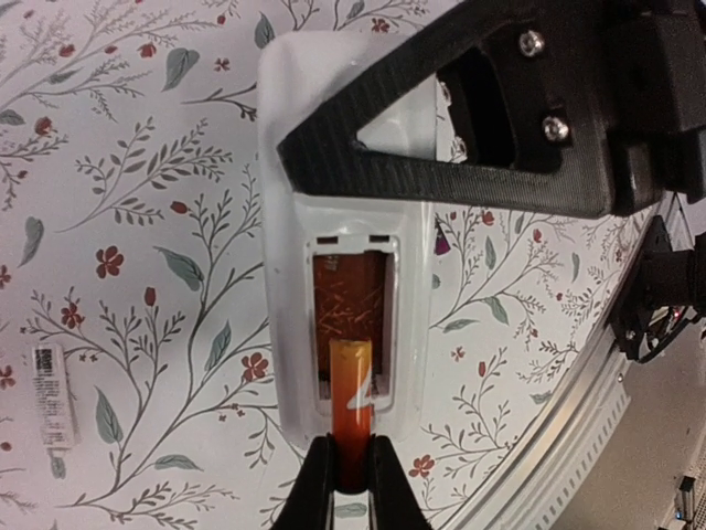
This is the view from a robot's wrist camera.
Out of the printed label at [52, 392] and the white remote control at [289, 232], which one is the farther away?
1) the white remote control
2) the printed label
2) the printed label
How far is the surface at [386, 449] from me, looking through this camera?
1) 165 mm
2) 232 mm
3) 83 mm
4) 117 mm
3) 83 mm
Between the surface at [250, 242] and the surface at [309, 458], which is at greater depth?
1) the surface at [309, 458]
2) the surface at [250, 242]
2) the surface at [250, 242]
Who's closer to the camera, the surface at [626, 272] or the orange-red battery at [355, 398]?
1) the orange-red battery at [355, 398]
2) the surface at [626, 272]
1) the orange-red battery at [355, 398]
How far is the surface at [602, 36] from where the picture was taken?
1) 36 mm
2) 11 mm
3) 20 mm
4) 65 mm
4) 65 mm
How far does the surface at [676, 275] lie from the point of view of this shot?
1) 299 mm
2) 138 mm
1) 299 mm
